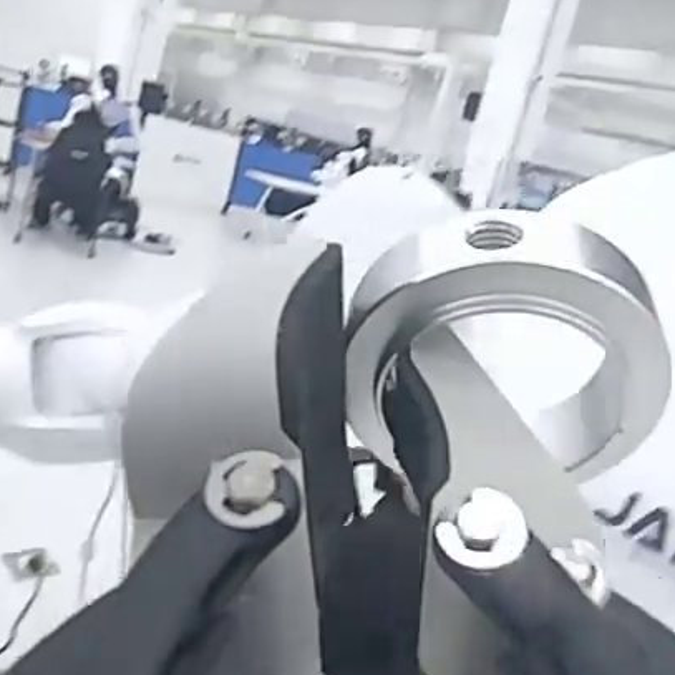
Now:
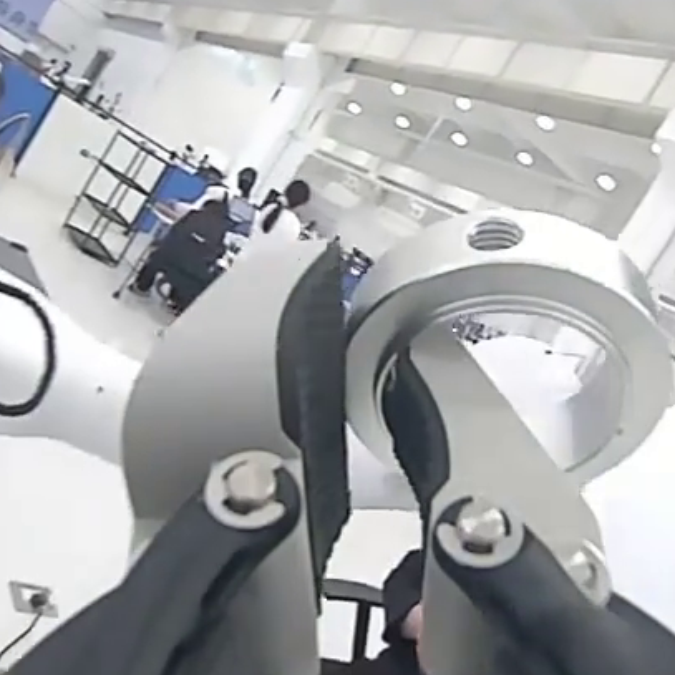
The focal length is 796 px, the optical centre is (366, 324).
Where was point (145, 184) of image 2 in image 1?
[6, 116]
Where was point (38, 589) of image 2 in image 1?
[34, 552]
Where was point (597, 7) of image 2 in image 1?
out of view
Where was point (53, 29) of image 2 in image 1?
out of view
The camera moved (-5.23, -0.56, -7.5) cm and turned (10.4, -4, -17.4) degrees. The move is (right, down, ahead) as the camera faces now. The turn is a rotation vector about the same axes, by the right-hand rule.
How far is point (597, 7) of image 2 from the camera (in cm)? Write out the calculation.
Match in image 1: out of view, so can't triangulate
Depth by eye ≈ 688.1 cm
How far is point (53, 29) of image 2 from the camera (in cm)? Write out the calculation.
Match in image 1: out of view, so can't triangulate
Depth by eye ≈ 749.4 cm
